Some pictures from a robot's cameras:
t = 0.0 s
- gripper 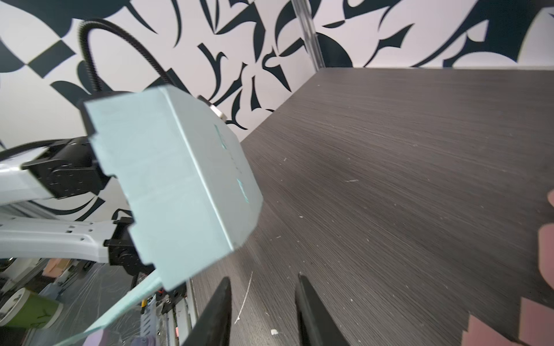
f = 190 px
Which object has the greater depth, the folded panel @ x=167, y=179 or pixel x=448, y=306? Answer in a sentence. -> Pixel x=448, y=306, it's more distant.
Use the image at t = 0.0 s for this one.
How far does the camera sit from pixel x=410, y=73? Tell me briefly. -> Roughly 47.5cm.
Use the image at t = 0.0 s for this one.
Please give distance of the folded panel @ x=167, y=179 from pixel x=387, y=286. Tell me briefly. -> Roughly 28.7cm in a straight line.
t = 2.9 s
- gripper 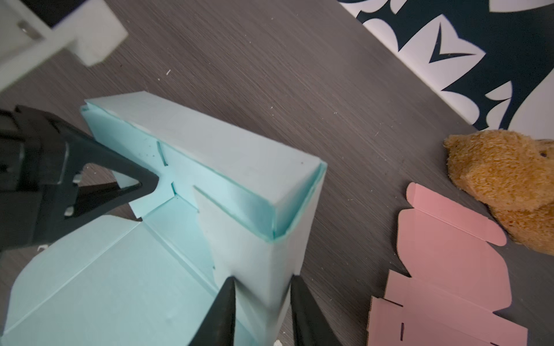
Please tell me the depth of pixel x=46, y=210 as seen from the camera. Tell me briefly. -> 11.0cm from the camera.
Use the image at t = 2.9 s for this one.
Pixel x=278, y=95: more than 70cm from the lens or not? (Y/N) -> N
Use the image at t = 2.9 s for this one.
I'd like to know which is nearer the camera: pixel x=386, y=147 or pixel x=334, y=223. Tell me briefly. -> Going with pixel x=334, y=223.
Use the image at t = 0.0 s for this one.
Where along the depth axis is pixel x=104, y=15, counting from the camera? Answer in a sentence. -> Its depth is about 48.0cm.
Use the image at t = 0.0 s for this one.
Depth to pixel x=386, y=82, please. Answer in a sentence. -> I'd say 50.1cm.
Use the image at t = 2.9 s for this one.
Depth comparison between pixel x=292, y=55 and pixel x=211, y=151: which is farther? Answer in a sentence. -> Pixel x=292, y=55 is deeper.
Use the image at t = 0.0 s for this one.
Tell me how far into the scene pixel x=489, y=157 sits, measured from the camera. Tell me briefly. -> Around 28.0cm.
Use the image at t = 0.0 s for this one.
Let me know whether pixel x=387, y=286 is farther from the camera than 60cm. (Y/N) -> N
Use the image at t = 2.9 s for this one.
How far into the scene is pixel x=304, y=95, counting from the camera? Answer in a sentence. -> It's 32.8cm away.
